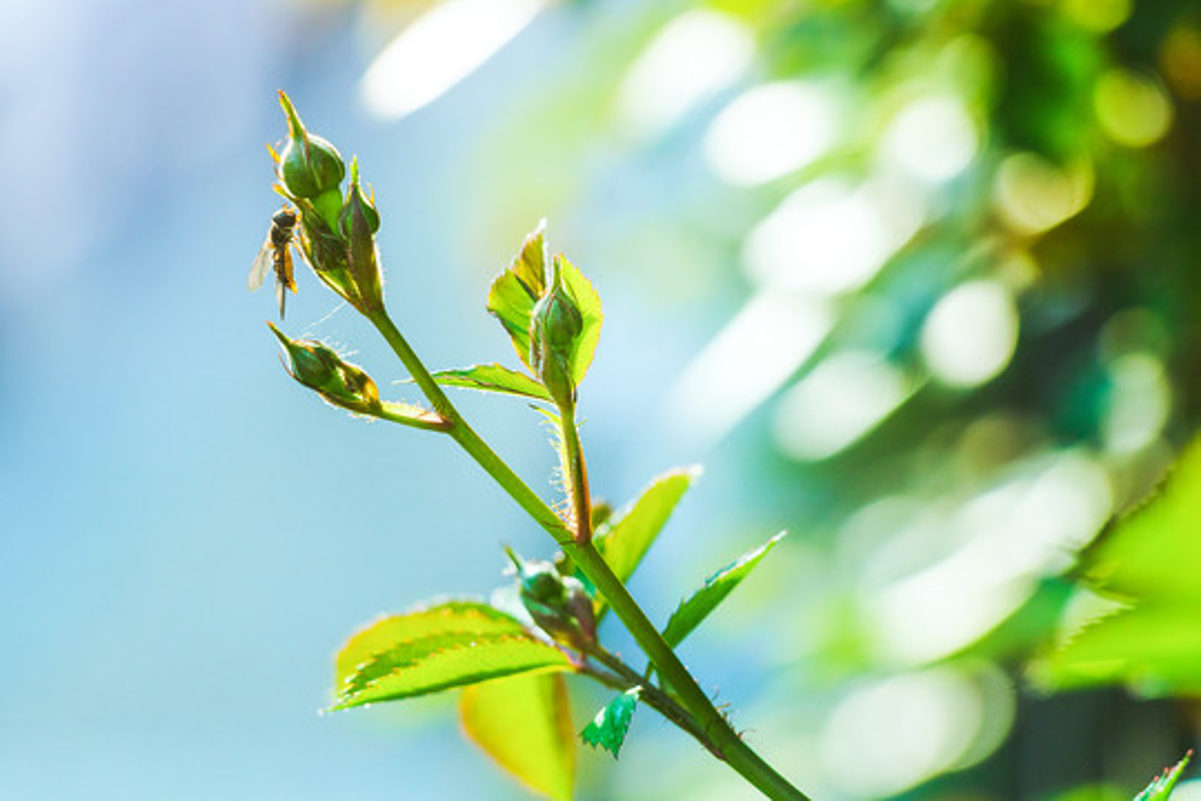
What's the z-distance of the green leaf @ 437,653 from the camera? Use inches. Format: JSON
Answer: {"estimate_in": 6.7}
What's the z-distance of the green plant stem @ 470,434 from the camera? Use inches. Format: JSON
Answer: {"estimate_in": 6.0}
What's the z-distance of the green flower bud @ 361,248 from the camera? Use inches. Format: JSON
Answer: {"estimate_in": 6.1}
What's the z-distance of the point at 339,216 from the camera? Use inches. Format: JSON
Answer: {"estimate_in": 6.1}
